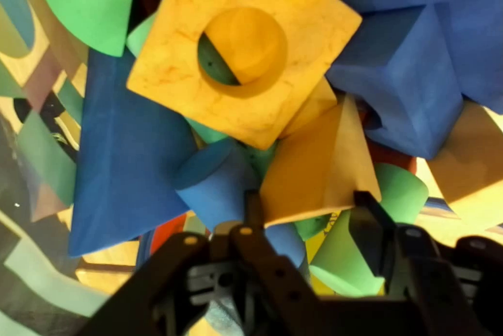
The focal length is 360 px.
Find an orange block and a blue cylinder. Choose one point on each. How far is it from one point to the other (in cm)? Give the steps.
Orange block: pixel (309, 164), depth ≈ 16.5 cm
Blue cylinder: pixel (225, 179), depth ≈ 16.8 cm
Gap in the image plane ≈ 4.0 cm
Depth gap = 16.8 - 16.5 = 0.3 cm
Distance = √(gap in the image plane² + depth gap²) = √(4.0² + 0.3²) = 4.0 cm
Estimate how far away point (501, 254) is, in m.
0.11
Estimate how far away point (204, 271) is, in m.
0.11
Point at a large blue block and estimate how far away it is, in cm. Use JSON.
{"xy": [123, 159], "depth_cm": 17.2}
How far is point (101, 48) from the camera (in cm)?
17.0
